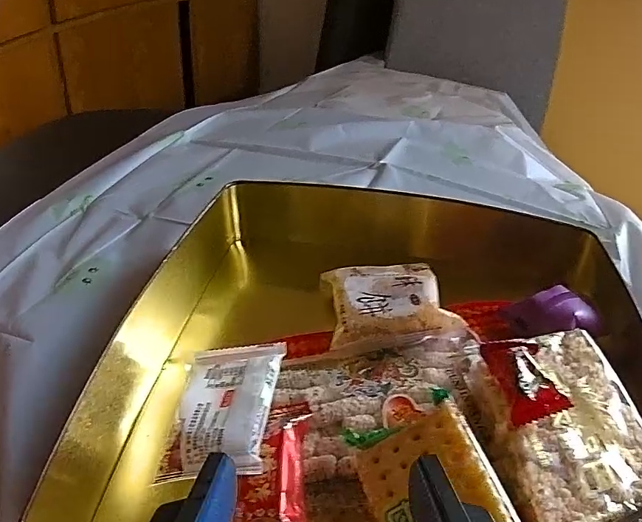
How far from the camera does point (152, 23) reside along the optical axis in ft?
2.984

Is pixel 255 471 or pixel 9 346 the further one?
pixel 9 346

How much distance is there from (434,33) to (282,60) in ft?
1.965

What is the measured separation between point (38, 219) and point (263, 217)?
0.796ft

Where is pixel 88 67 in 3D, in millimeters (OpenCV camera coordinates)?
(-467, -418, 787)

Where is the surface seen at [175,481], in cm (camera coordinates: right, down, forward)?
(-5.9, 8.5, 15.8)

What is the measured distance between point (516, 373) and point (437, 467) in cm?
9.4

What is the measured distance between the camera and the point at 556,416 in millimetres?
167

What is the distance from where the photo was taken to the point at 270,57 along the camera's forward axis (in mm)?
1370

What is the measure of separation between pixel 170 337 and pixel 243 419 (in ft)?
0.317

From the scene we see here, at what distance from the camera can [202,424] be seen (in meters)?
0.176

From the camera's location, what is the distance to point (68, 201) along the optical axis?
41.2 centimetres

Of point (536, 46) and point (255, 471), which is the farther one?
point (536, 46)

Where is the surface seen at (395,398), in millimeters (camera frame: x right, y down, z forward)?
(36, 65, 208)

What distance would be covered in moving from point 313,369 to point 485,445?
96mm

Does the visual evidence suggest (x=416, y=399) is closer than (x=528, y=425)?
No

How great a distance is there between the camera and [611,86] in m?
0.773

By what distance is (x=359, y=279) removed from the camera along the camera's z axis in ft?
0.894

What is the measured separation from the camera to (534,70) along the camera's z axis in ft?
2.757

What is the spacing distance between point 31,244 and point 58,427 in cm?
21.9

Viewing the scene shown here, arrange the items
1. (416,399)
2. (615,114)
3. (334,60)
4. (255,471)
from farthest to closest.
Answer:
(334,60) → (615,114) → (416,399) → (255,471)

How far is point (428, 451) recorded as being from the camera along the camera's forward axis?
0.158m

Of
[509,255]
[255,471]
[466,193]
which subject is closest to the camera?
[255,471]
